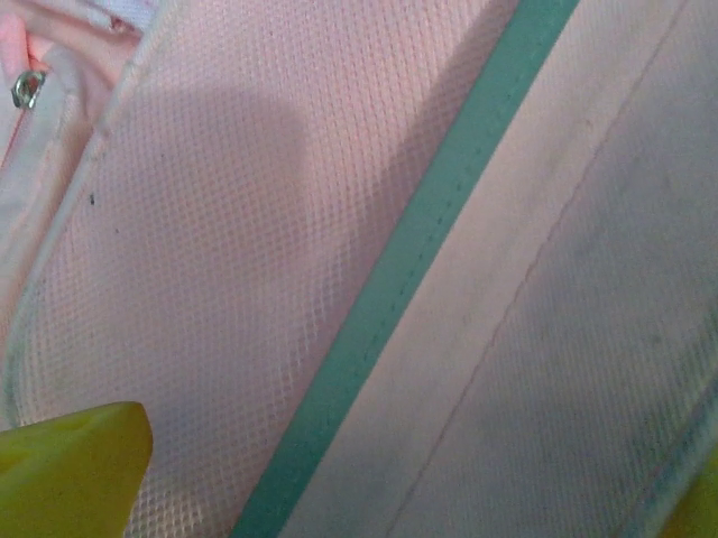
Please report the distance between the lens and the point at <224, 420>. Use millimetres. 99
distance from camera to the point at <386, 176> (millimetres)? 98
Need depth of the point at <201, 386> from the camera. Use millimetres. 102
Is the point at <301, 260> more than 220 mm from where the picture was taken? No
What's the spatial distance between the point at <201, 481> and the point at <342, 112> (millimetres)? 90
